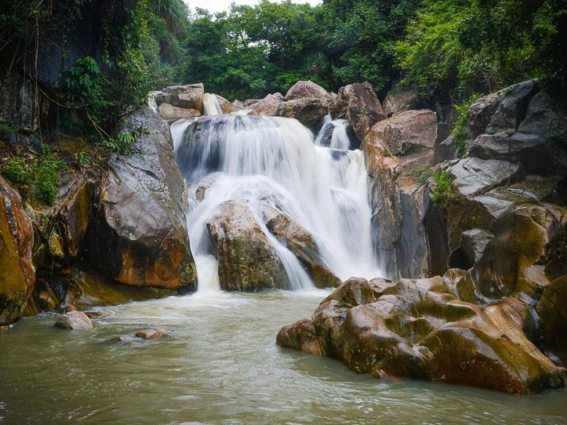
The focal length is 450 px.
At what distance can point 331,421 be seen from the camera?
3.79 metres

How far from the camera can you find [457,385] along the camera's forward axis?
456 cm

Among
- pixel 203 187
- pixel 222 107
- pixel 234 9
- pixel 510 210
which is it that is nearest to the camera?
pixel 510 210

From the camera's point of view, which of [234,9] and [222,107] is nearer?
[222,107]

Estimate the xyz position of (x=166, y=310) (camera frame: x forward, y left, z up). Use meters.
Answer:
(8.76, 2.27, -1.89)

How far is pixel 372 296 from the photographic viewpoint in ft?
22.0

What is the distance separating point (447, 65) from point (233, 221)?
32.8 feet

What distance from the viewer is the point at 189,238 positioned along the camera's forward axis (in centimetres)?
1258

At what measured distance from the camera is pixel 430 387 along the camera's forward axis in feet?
14.8

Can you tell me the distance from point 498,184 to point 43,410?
9.03 m

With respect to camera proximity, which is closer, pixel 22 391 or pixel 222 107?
pixel 22 391

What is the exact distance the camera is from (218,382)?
469 cm

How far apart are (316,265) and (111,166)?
573 centimetres

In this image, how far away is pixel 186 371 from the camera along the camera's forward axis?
16.5ft

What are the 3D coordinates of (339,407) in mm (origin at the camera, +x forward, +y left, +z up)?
(4093, -501, -1762)

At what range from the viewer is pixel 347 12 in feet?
80.3

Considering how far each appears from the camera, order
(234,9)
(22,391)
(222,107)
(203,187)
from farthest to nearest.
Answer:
(234,9) → (222,107) → (203,187) → (22,391)

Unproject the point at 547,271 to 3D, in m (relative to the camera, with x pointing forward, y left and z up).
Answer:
(6.00, -3.50, -0.78)

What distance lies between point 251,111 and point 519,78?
12772 mm

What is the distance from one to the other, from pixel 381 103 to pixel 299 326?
55.9ft

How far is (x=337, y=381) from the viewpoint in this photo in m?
4.78

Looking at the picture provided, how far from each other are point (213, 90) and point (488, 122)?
20626 millimetres

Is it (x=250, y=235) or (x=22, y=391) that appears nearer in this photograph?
(x=22, y=391)
